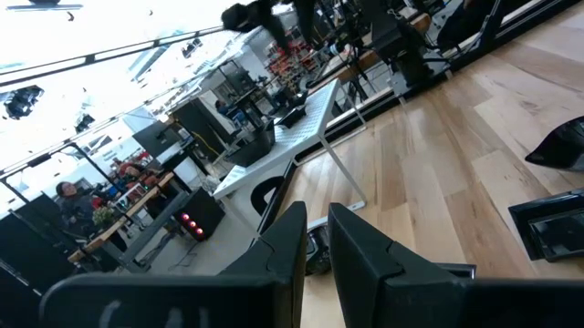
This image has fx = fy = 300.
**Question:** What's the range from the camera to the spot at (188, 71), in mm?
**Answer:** 4614 mm

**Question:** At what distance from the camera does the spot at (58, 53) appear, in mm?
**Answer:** 2978 mm

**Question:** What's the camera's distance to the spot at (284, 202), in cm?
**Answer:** 67 cm

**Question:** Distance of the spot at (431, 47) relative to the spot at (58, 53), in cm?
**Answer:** 367 cm

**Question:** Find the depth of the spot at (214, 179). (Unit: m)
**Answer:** 4.49 m

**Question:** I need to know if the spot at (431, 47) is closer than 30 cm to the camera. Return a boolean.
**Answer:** False

